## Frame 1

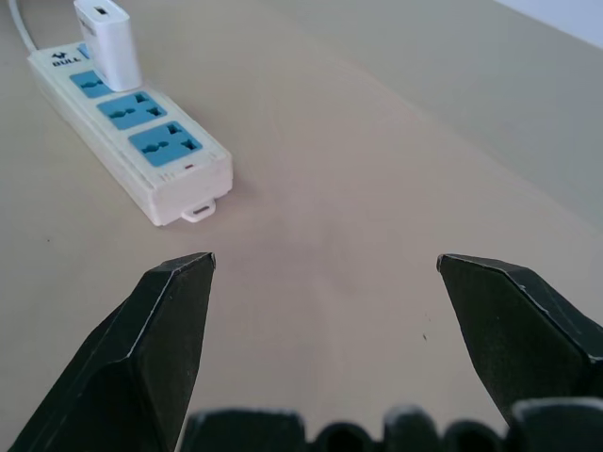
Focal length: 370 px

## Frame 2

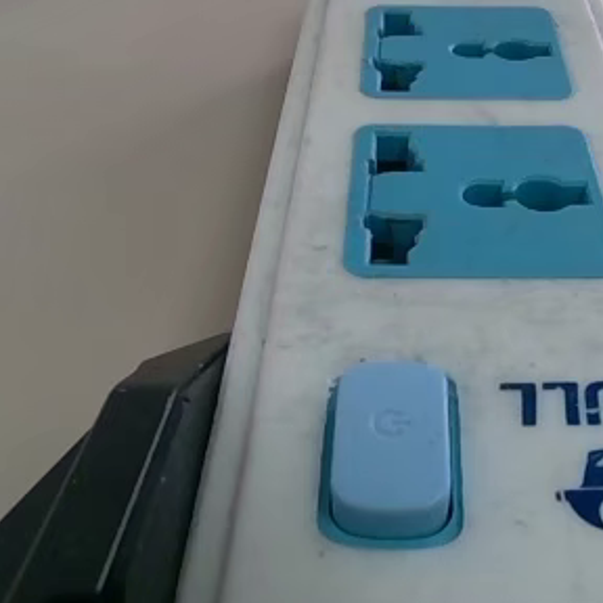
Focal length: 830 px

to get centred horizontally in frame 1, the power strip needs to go right.
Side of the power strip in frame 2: right.
